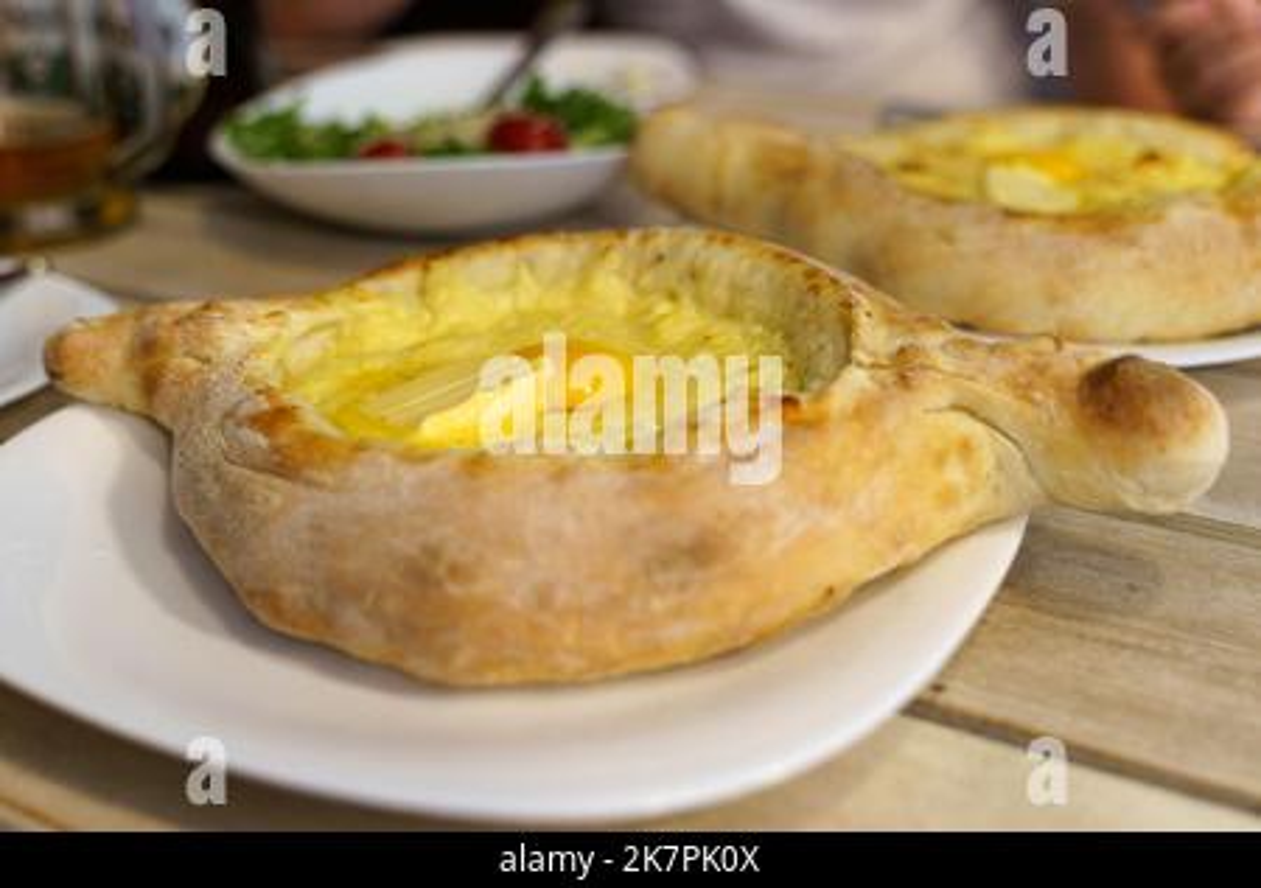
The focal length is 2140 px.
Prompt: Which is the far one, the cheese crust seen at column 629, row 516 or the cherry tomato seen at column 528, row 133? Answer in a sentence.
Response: From the camera's viewpoint, the farther of the cheese crust seen at column 629, row 516 and the cherry tomato seen at column 528, row 133 is the cherry tomato.

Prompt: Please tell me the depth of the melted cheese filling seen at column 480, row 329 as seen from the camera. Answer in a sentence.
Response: The distance between the camera and the melted cheese filling seen at column 480, row 329 comes out to 63.6 centimeters.

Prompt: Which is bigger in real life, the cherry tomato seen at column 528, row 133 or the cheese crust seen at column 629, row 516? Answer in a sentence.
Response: Physically, out of the cheese crust seen at column 629, row 516 and the cherry tomato seen at column 528, row 133, the larger is the cheese crust.

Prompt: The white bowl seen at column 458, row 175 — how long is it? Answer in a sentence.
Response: At its longest, the white bowl seen at column 458, row 175 measures roughly 18.8 centimeters.

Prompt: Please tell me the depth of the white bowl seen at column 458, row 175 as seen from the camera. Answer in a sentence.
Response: Relative to the camera, the white bowl seen at column 458, row 175 sits at a depth of 82.1 centimeters.

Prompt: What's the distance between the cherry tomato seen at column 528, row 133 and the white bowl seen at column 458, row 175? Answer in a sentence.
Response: The vector from the cherry tomato seen at column 528, row 133 to the white bowl seen at column 458, row 175 has a length of 7.3 centimeters.

